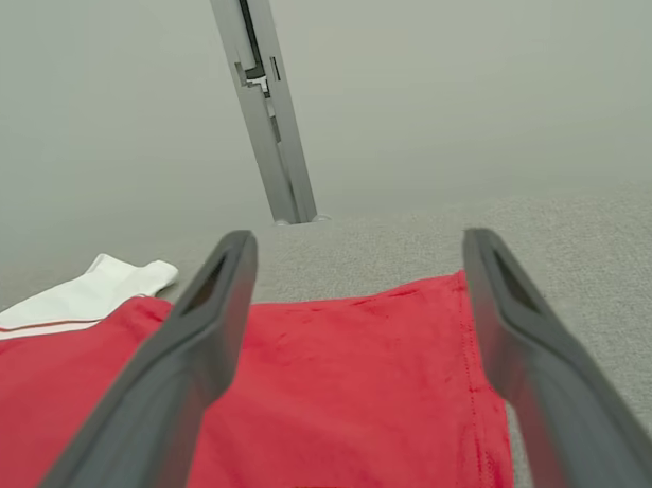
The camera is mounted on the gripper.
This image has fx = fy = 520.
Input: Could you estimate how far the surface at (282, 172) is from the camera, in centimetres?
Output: about 84 cm
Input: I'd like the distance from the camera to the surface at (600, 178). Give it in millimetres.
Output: about 774 mm
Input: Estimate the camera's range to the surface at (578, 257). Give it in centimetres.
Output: about 38 cm
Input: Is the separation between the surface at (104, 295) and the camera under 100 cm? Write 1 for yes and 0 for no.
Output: 1
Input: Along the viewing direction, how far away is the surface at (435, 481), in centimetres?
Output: about 25 cm
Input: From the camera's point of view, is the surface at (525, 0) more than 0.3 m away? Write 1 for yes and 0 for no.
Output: 1
